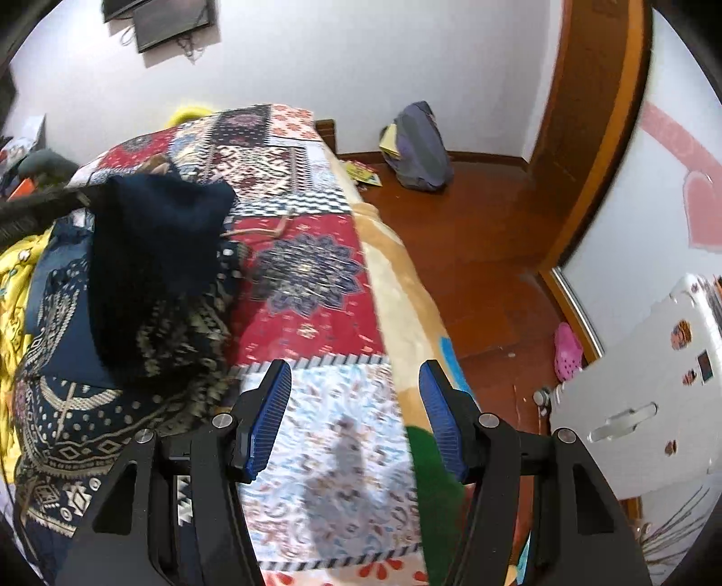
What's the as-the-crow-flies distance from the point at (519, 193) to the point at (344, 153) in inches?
42.3
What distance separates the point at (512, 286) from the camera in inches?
37.8
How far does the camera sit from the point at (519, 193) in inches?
54.1
